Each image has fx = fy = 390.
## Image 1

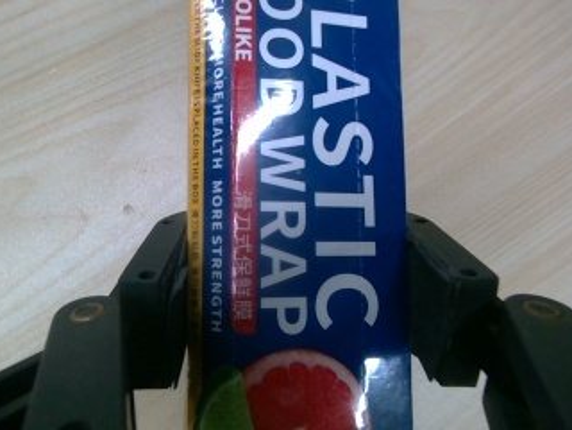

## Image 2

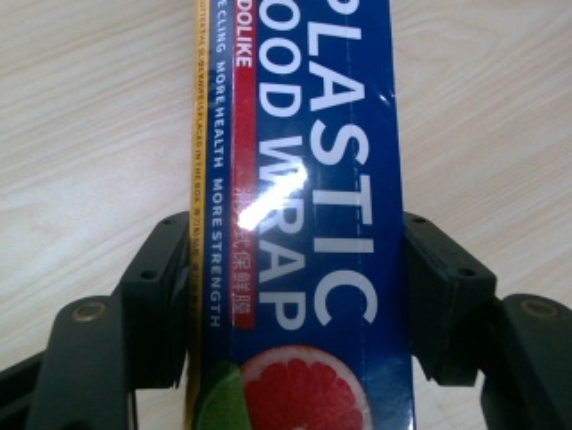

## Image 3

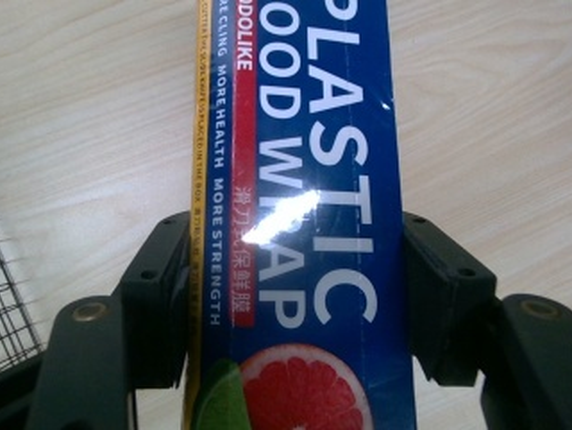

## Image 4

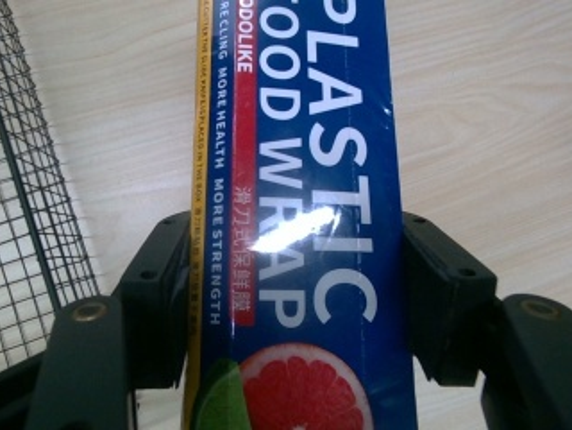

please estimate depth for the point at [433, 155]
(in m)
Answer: around 0.297m
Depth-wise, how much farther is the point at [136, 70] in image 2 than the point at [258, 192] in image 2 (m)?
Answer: around 0.107m
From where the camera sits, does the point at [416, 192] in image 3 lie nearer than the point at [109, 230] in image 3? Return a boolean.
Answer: false
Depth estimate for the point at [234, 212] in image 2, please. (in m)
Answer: around 0.080m
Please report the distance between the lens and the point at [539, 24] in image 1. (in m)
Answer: around 0.172m
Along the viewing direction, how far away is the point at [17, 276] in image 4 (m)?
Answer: around 0.234m
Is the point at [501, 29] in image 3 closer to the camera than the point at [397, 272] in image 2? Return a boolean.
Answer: false
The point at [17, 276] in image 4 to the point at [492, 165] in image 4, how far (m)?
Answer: around 0.344m
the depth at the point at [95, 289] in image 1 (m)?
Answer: around 0.126m
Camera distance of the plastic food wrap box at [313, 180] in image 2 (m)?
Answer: around 0.085m
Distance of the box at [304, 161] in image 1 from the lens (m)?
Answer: around 0.074m
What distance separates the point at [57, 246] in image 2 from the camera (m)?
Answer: around 0.178m
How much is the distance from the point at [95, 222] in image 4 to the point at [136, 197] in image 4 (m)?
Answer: around 0.031m
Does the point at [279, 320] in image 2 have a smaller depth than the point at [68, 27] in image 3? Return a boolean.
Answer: true
